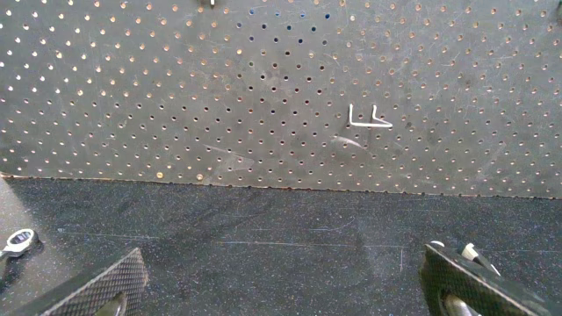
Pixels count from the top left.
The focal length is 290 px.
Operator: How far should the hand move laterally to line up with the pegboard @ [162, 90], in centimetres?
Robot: 14.3 cm left
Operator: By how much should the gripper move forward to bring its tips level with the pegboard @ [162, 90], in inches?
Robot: 9.5 in
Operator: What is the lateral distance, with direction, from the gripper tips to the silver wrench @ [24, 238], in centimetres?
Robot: 25.2 cm left
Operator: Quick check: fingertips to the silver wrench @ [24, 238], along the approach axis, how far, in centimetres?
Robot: 12.3 cm
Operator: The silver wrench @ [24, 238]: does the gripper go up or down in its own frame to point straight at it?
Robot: down
